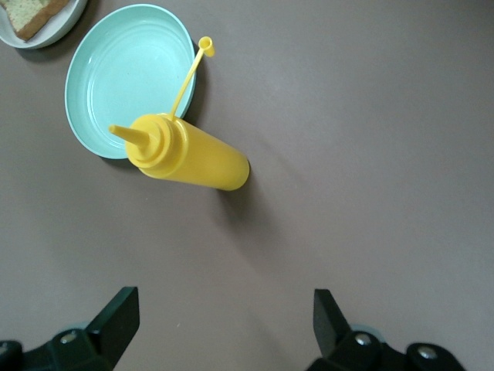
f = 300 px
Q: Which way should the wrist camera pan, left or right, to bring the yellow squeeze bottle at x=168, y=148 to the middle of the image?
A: left
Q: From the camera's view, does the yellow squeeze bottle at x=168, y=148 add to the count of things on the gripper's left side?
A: yes
